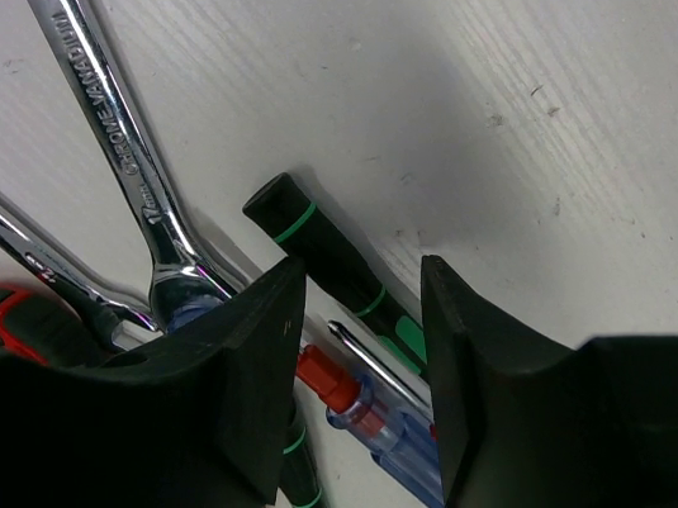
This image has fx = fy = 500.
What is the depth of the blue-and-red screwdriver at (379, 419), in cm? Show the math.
True span ≈ 2.0 cm
Edge pixels: (360, 441), (397, 399)
Apparent span = √((397 − 360)² + (441 − 399)²) = 56 px
Depth = focal length × true span ÷ apparent span = 500 × 2.0 ÷ 56 = 17.9 cm
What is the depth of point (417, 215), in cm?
15.7
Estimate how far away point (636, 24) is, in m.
0.133
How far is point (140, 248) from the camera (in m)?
0.165
